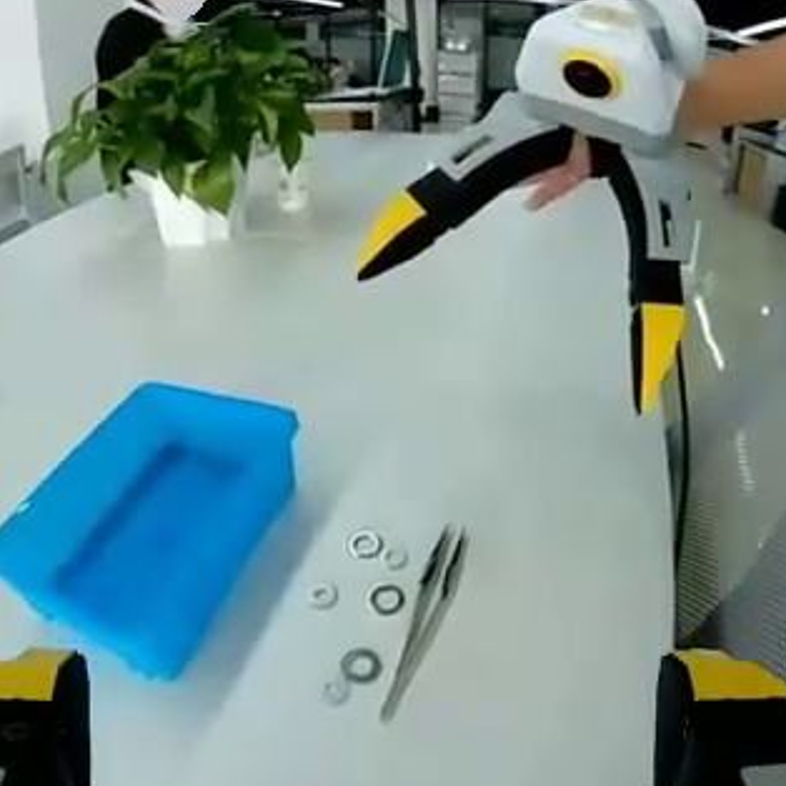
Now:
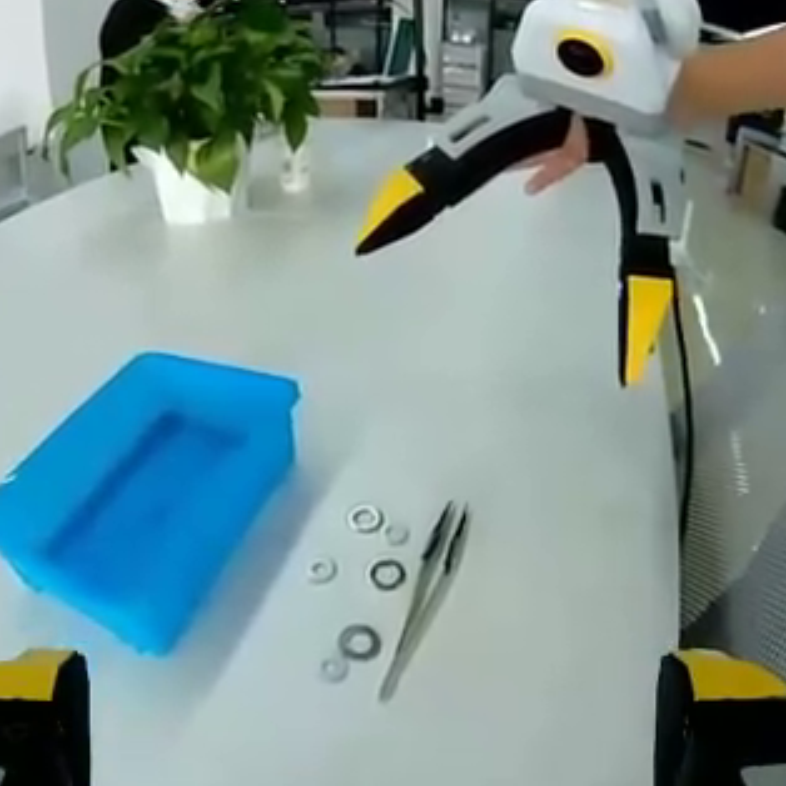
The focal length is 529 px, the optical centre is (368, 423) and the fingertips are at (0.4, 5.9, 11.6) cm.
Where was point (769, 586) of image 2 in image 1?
[763, 601]
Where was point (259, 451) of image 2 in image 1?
[260, 480]
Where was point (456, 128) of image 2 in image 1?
[458, 149]
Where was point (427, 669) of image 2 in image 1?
[427, 688]
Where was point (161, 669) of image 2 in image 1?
[169, 693]
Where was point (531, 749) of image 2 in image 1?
[529, 764]
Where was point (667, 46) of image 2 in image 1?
[674, 64]
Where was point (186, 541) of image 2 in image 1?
[191, 573]
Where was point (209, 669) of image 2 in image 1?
[216, 693]
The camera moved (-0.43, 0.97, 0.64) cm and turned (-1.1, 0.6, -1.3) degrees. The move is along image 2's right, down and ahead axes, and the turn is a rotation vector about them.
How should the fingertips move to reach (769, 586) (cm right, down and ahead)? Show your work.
In image 1: (763, 601)
Lens distortion: too large to triangulate
Estimated depth ≈ 21.1 cm
Right of the camera ≈ 21.3 cm
Down from the camera ≈ 8.7 cm
Offset = (right, down, depth) − fingertips = (21.3, 8.7, 21.1) − (0.4, 5.9, 11.6) = (20.9, 2.8, 9.5) cm
Between the fingers? no
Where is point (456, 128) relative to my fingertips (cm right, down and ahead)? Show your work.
In image 1: (458, 149)
Lens distortion: too large to triangulate
Estimated depth ≈ 24.2 cm
Right of the camera ≈ 4.6 cm
Down from the camera ≈ -15.3 cm
Offset = (right, down, depth) − fingertips = (4.6, -15.3, 24.2) − (0.4, 5.9, 11.6) = (4.2, -21.2, 12.6) cm
Between the fingers? no
